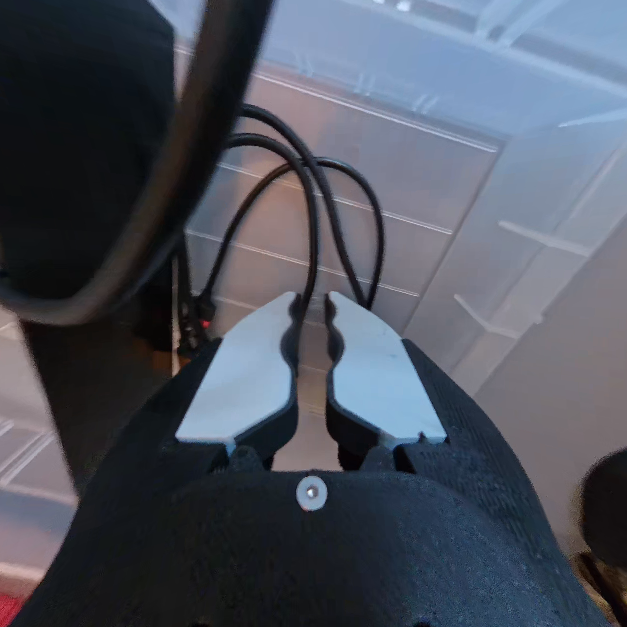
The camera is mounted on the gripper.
Depth of the spot at pixel column 41, row 269 from the viewer?
approx. 7 cm

Of the spot at pixel column 46, row 395 and the spot at pixel column 347, row 269, which sits deeper in the scene?
the spot at pixel column 347, row 269

Can you tell how far the spot at pixel column 82, row 434 is from the camera?
approx. 10 cm

From this vantage point, how far off is the spot at pixel column 562, row 190?
approx. 8 cm

Tell me how far into the scene the spot at pixel column 141, row 99 sits, measured from the camera.
approx. 9 cm

What's the camera's distance to the spot at pixel column 130, row 140?
approx. 9 cm

How distant is the spot at pixel column 347, row 269 from the spot at pixel column 130, row 140?
approx. 10 cm

How distant is the spot at pixel column 82, row 434 from the spot at pixel column 562, row 190?
approx. 19 cm

